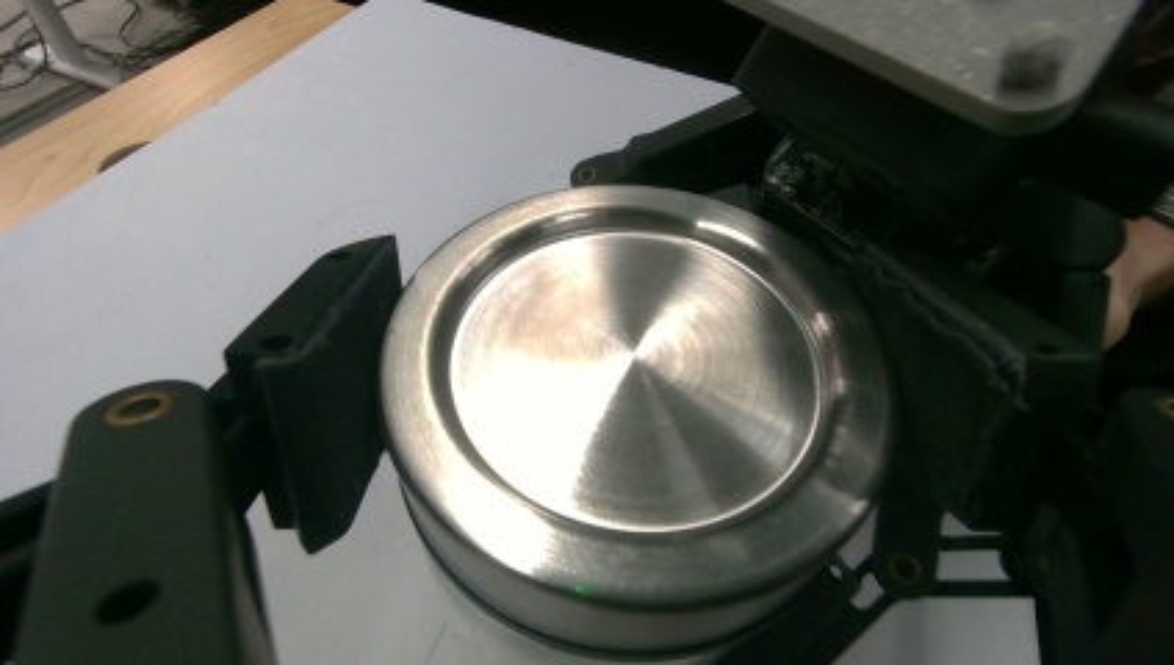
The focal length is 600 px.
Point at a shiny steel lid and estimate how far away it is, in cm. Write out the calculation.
Position in the image: (629, 389)
Edges: (412, 500), (862, 320)
Size in pixels = sqrt((862 - 412)^2 + (500 - 320)^2) = 485 px
Physical size: about 7.0 cm
Depth = focal length * physical size / size in pixels = 600 * 7.0 / 485 = 8.7 cm
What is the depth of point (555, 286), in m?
0.095
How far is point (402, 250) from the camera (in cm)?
32.2
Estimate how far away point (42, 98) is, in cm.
120.2
